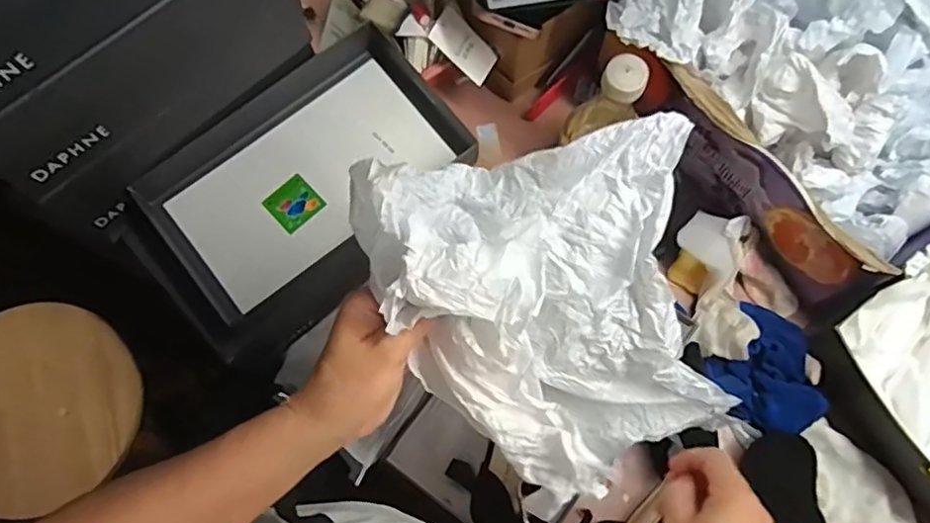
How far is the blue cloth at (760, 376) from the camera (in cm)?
65.6
